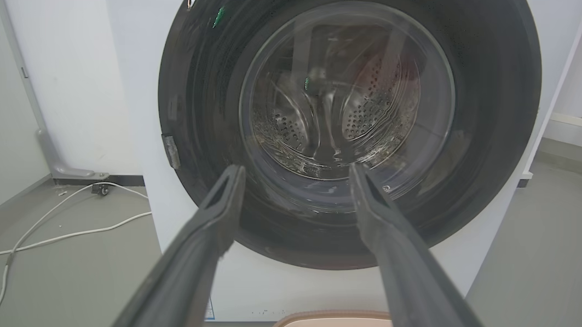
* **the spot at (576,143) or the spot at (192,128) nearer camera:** The spot at (192,128).
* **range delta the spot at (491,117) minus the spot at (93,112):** -63.2 cm.
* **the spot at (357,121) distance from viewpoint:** 43.7 cm.
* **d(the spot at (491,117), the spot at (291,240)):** 34.1 cm.
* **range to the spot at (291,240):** 43.9 cm.
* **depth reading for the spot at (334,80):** 39.6 cm.
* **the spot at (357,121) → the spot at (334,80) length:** 8.2 cm.
